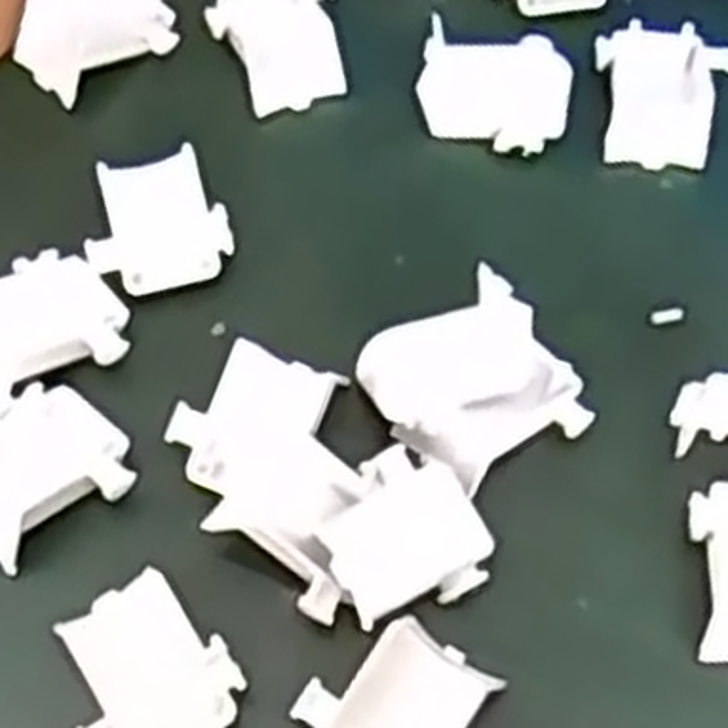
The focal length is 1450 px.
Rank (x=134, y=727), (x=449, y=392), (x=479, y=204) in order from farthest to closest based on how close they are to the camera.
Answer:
1. (x=479, y=204)
2. (x=449, y=392)
3. (x=134, y=727)

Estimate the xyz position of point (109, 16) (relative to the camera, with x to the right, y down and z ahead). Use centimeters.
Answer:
(-5.8, -7.9, 32.6)

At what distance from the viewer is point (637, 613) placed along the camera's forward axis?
0.890ft

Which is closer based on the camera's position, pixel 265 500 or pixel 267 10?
pixel 265 500

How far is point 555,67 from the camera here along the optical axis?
0.323 metres

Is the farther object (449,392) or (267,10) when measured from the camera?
(267,10)

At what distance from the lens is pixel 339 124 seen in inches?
12.79

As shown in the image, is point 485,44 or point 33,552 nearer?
point 33,552

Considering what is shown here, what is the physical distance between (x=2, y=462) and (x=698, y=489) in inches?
5.18

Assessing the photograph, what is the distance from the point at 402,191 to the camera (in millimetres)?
315

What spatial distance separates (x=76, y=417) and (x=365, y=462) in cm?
5.9

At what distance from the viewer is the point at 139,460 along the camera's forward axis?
280 millimetres

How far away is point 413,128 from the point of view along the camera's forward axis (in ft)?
1.063

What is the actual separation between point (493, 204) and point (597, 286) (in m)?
0.030

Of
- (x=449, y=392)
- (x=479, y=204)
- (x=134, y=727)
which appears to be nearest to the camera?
(x=134, y=727)

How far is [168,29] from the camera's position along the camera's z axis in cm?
33.0

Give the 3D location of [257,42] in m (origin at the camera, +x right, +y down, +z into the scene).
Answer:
(-0.024, -0.073, 0.328)

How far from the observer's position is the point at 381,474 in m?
0.272

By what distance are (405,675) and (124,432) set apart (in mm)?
74

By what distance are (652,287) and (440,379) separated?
0.172ft

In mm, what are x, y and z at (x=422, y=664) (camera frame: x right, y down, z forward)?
(10, 52, 254)

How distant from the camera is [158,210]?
0.299 m

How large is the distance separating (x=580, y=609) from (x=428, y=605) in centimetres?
2.8
